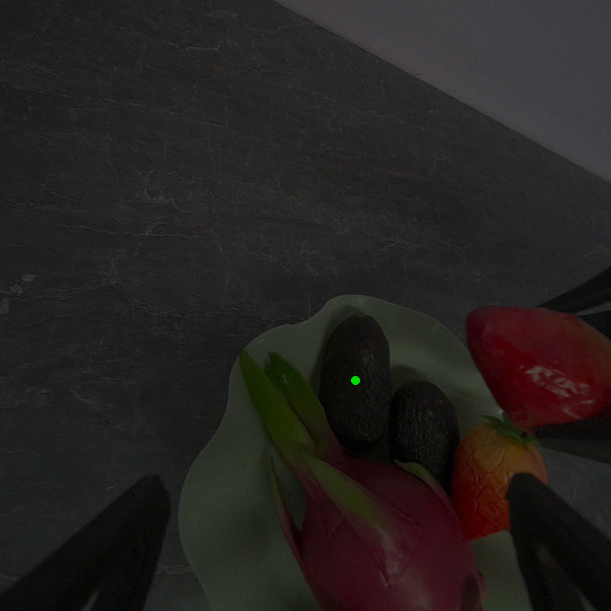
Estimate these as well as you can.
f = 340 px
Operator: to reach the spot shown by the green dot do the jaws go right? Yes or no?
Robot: Yes.
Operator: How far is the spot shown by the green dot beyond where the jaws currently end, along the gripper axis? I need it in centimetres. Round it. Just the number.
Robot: 11
